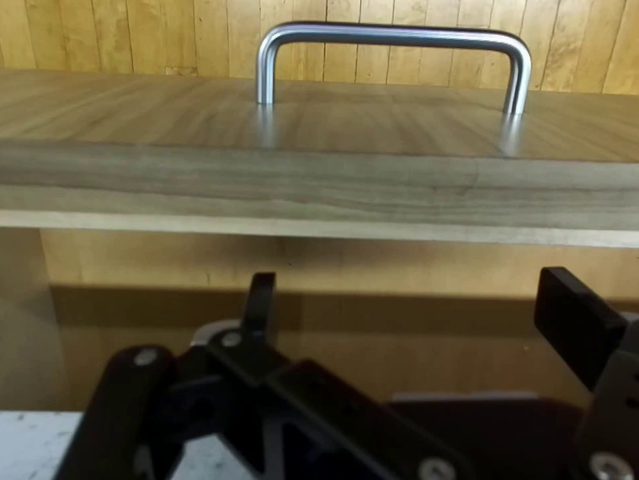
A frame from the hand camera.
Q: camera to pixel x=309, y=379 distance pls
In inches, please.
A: 3.7 in
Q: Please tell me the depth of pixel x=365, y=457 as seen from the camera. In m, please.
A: 0.073 m
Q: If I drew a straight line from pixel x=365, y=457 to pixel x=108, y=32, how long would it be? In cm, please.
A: 90.9 cm
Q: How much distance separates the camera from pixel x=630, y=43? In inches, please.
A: 32.0 in
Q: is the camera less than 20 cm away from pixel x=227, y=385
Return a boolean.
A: True
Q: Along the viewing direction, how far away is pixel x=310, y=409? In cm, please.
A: 8.6 cm
